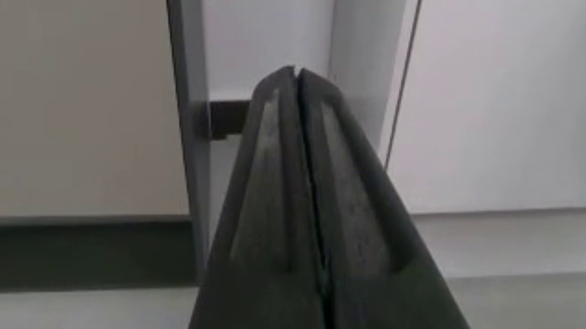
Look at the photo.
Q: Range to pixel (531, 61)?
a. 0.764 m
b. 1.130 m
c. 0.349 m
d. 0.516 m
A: d
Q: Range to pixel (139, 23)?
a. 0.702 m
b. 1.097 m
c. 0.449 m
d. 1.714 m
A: c
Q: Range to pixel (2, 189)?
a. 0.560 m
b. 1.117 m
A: a
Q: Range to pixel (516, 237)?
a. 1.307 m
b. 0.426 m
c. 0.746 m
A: c
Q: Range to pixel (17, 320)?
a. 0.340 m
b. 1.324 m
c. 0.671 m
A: c
